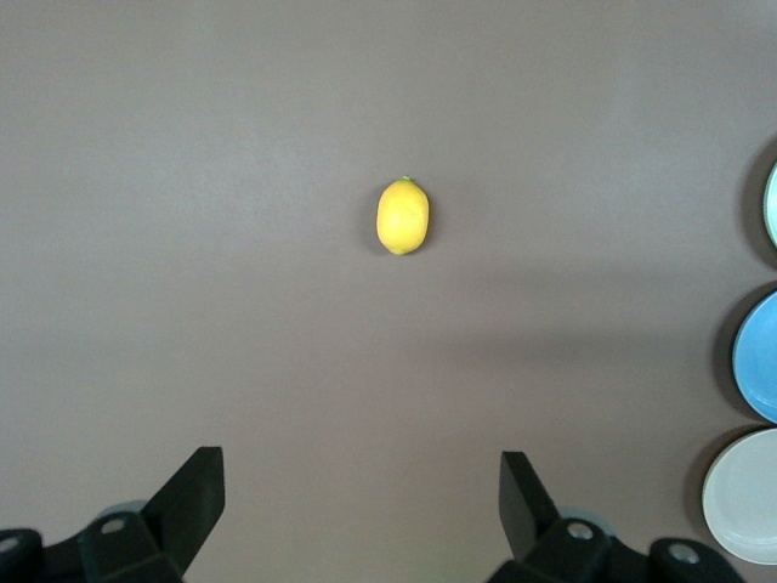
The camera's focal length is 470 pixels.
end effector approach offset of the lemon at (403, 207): 38.1 centimetres
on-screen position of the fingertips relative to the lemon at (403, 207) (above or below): below
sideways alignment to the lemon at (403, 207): 2.2 centimetres right
